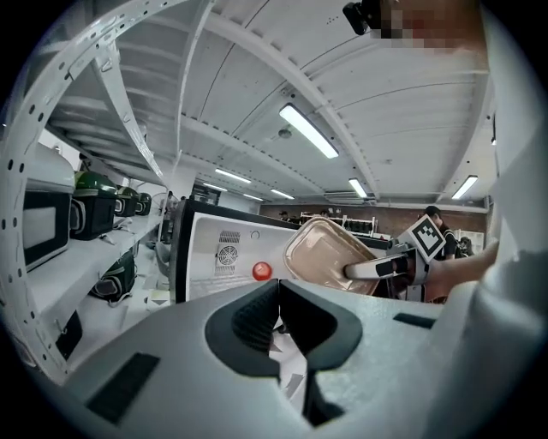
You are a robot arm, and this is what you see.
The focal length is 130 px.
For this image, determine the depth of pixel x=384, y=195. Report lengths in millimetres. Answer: 3513 millimetres.
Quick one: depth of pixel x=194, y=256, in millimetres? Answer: 411 millimetres.
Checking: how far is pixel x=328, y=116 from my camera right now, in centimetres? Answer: 133.1 centimetres.
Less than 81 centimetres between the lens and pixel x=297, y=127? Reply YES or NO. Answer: NO.
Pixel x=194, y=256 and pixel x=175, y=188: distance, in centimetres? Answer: 467.4 centimetres.
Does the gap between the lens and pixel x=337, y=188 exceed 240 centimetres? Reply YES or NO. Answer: YES.
